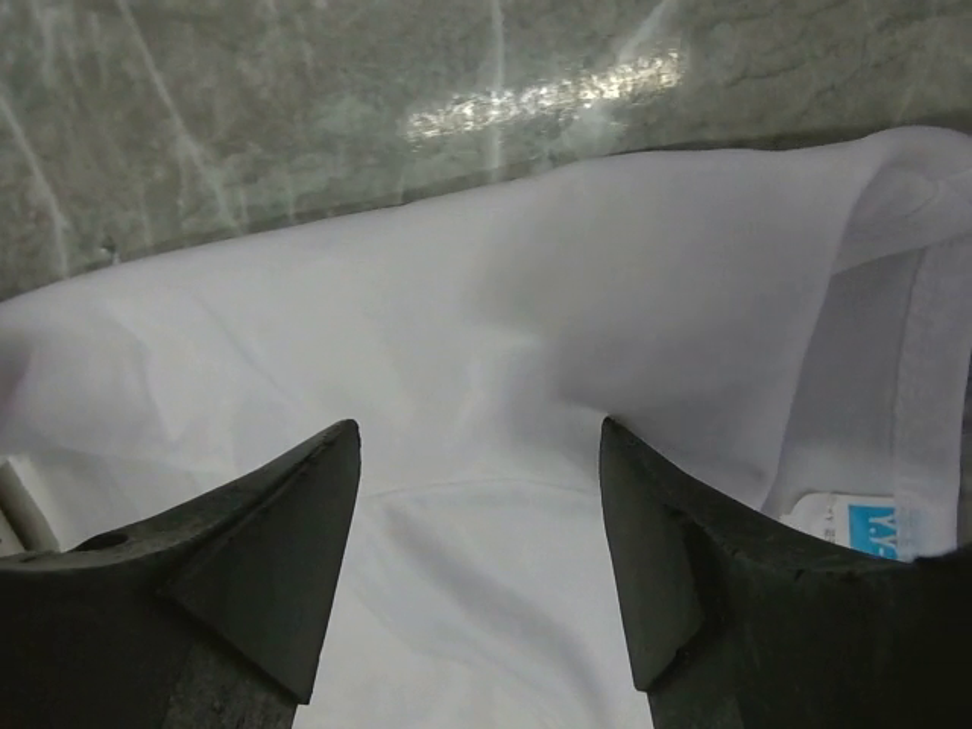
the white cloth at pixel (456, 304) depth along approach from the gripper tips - 5 cm
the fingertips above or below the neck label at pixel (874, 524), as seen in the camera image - Above
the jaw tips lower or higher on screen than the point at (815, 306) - Lower
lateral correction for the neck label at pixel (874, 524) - Right
